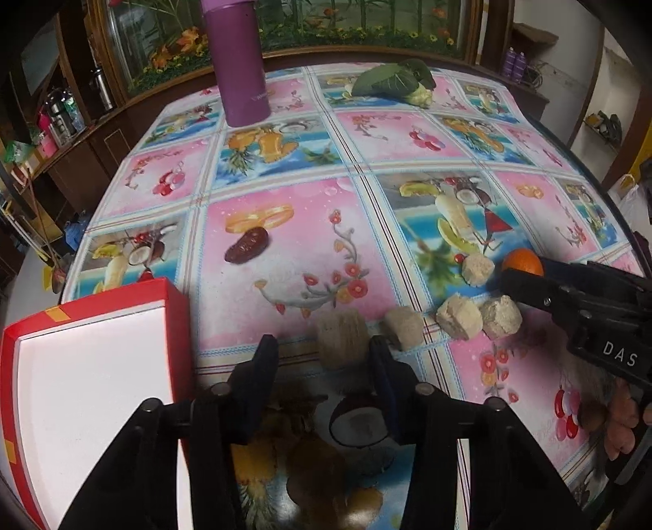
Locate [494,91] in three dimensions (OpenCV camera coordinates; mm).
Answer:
(386, -414, 348)

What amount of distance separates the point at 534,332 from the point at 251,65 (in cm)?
38.8

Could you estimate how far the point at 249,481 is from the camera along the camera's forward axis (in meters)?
0.095

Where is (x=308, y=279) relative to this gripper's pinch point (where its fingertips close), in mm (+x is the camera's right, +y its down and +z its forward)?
(-9, -33, 27)

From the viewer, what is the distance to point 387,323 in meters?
0.126

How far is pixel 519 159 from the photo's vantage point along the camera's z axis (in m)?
0.241

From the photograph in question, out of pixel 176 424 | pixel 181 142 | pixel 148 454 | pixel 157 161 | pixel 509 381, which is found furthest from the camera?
pixel 181 142

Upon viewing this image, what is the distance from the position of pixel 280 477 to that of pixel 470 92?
24.75 inches

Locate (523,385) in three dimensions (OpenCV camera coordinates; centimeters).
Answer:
(12.7, 7.0, 11.0)

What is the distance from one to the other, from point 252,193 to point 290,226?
0.181 ft

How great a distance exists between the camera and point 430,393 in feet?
0.239

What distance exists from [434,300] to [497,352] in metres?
0.056

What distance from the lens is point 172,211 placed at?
0.654ft

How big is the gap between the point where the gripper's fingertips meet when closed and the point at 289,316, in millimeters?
27

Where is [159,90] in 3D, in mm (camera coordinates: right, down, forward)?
(-759, -857, 731)

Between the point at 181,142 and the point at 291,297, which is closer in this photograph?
the point at 291,297

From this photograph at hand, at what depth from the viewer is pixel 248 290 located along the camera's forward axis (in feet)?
0.509

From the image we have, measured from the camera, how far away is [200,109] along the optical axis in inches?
13.05

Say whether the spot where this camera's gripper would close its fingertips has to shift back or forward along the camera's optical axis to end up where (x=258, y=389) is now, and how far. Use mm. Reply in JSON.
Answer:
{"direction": "back", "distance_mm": 46}

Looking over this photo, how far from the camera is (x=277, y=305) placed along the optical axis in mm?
149

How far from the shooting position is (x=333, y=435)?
0.110 meters

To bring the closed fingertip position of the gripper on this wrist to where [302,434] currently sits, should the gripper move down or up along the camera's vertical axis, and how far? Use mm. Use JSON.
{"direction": "down", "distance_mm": 46}

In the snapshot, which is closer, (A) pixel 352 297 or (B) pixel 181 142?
(A) pixel 352 297

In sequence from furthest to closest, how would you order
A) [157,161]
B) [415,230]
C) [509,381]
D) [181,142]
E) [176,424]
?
[181,142], [157,161], [415,230], [509,381], [176,424]

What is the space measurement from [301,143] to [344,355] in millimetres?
223

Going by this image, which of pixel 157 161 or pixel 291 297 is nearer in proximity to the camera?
pixel 291 297

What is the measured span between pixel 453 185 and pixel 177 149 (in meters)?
0.330
